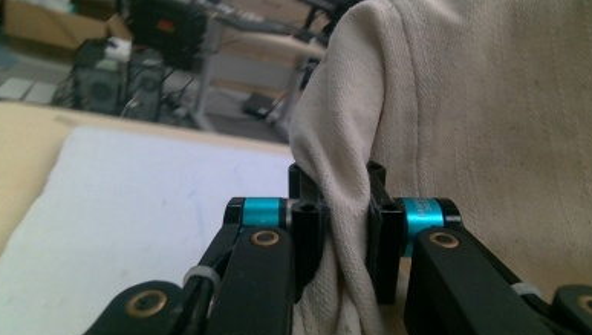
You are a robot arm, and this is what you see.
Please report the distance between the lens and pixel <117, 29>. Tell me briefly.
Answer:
By my estimate, pixel <117, 29> is 2223 mm from the camera.
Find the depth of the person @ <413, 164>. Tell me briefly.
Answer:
I can't spot any person.
